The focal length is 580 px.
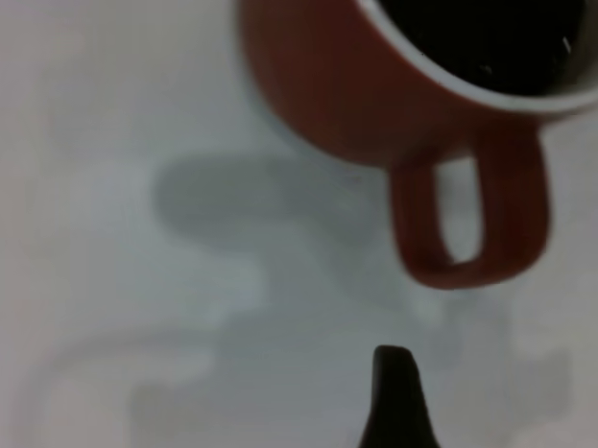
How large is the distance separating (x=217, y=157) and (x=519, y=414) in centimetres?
14.9

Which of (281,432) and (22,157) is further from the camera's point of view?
(281,432)

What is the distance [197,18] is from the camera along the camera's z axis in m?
0.18

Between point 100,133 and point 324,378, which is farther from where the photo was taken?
point 324,378

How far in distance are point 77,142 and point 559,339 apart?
0.19 metres

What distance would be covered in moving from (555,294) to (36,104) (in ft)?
0.63

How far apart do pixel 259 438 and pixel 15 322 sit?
3.43 inches

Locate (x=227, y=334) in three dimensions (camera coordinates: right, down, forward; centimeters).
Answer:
(-2.4, 3.7, 19.4)

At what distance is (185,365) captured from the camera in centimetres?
19.2

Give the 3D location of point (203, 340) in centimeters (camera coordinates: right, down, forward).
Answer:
(-3.2, 3.8, 19.3)

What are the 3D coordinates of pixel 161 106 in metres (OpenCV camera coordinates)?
(-0.043, -0.037, 0.184)

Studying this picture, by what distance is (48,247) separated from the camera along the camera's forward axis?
17.9cm

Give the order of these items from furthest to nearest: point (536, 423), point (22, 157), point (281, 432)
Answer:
point (536, 423) → point (281, 432) → point (22, 157)

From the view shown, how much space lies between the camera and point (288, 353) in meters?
0.20

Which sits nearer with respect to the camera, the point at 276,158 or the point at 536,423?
the point at 276,158

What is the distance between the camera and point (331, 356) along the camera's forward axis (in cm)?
20.4

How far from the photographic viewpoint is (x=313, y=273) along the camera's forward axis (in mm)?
200

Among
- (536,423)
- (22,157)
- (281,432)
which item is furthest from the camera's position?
(536,423)

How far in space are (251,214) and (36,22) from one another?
0.283ft

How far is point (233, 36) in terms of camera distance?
18.8 centimetres

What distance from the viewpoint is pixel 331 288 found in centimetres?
20.2

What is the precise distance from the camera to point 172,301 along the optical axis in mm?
189

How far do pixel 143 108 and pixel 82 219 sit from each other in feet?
0.13
